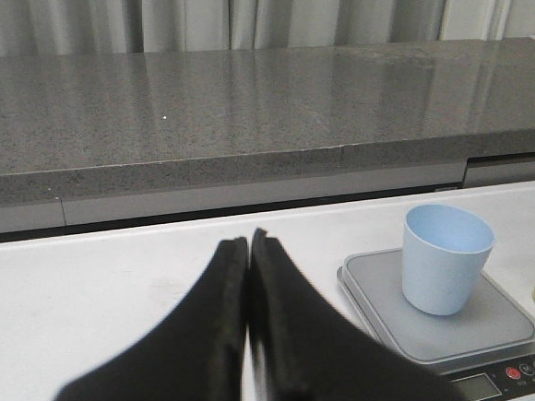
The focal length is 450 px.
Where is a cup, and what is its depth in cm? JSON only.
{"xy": [448, 241], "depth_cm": 42.8}
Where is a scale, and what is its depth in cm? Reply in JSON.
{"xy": [483, 347], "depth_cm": 38.9}
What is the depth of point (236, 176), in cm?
60.7
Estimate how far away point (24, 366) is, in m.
0.416
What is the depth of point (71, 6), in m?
1.062
